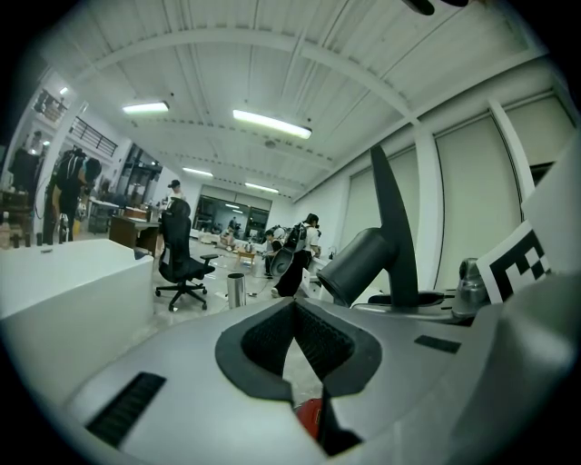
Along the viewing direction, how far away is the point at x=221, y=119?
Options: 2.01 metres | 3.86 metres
2.01 metres

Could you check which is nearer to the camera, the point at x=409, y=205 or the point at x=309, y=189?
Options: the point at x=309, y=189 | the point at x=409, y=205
the point at x=409, y=205

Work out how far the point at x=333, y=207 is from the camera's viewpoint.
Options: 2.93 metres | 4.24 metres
2.93 metres

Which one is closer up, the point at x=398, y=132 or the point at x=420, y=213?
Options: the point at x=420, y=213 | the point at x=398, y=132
the point at x=420, y=213

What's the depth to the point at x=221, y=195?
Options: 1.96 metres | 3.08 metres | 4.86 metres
4.86 metres

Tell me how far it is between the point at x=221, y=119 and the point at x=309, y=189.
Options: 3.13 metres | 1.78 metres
3.13 metres

